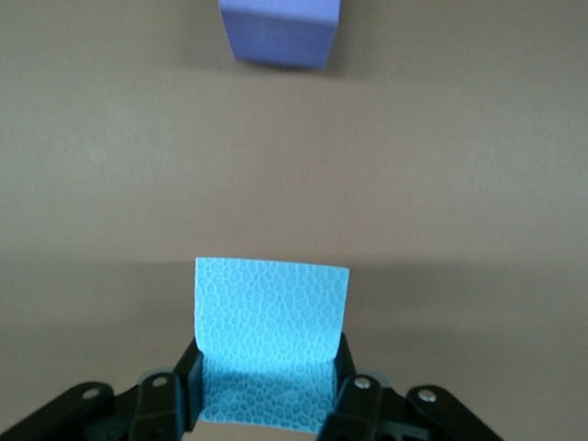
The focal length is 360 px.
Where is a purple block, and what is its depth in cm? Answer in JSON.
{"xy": [280, 32], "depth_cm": 18.6}
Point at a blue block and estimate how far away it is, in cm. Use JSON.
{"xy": [271, 344], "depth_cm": 14.2}
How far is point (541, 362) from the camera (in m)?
0.258
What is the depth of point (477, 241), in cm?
25.1
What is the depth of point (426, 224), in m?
0.248
